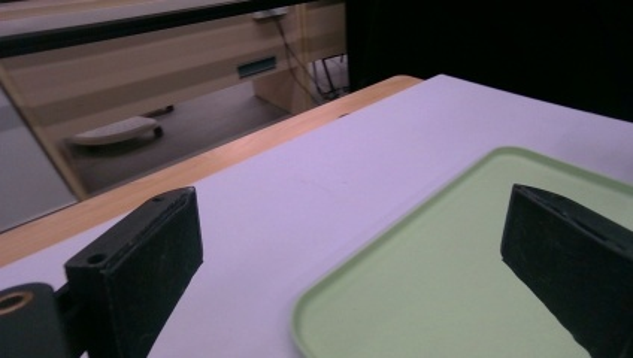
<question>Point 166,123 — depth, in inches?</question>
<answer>Roughly 72.3 inches.</answer>
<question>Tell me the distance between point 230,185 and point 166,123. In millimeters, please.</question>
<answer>Roughly 1647 millimeters.</answer>
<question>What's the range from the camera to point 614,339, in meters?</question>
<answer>Roughly 0.064 meters.</answer>
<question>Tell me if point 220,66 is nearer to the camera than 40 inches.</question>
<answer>No.</answer>
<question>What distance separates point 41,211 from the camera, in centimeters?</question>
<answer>Roughly 117.2 centimeters.</answer>
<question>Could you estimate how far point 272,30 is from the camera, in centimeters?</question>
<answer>Roughly 144.5 centimeters.</answer>
